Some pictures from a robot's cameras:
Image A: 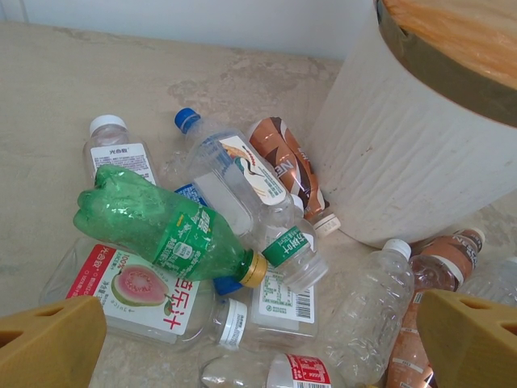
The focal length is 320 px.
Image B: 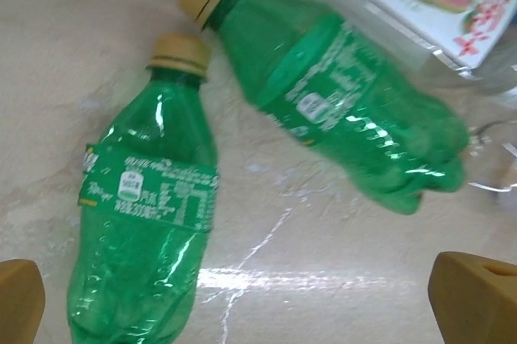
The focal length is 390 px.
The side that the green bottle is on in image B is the left.
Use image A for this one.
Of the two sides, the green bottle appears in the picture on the left.
